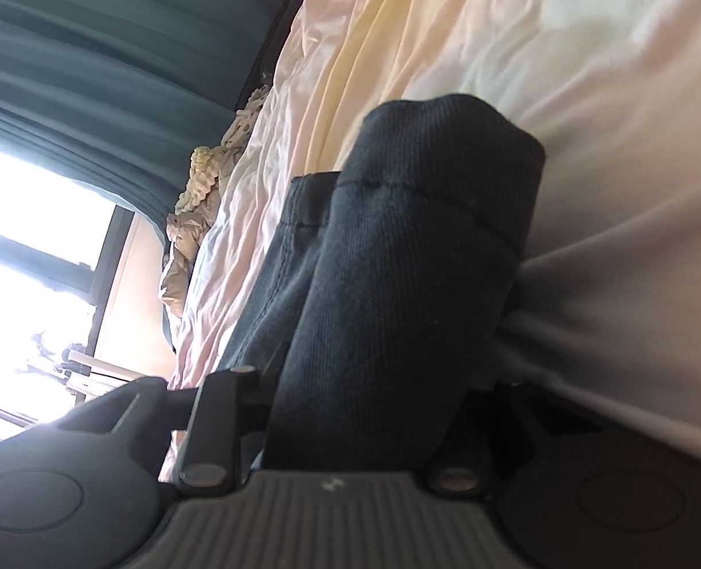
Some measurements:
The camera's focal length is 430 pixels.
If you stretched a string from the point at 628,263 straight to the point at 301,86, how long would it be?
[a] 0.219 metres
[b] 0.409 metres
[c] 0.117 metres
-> b
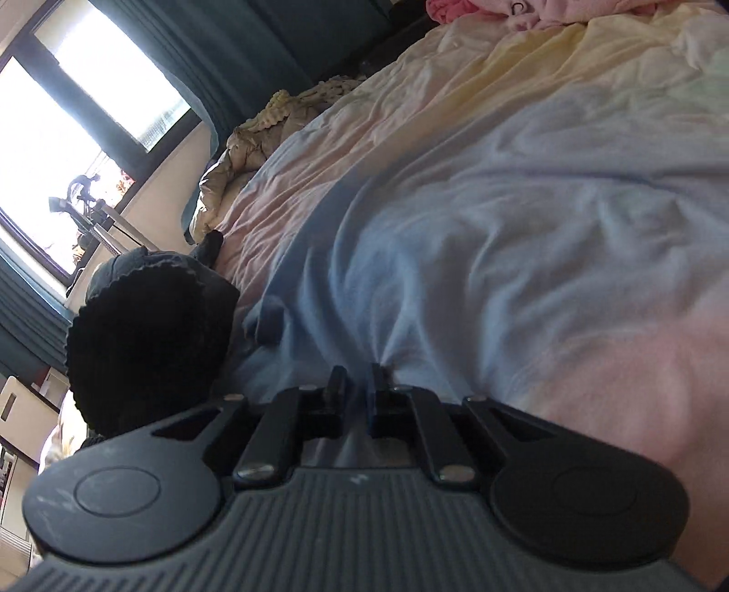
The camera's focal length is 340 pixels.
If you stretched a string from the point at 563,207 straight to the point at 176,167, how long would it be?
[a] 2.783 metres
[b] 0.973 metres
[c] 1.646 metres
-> c
